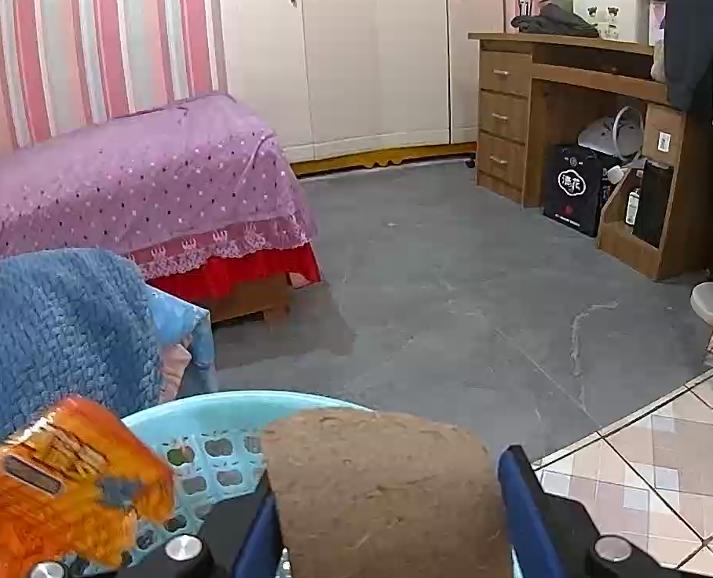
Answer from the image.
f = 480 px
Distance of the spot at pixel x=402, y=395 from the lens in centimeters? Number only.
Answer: 98.9
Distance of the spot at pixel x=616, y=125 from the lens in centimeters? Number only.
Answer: 147.6
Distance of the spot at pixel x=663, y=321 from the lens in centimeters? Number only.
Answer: 112.8
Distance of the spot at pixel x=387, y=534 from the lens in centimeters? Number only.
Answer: 10.1
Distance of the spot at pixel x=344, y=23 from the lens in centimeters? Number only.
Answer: 220.7
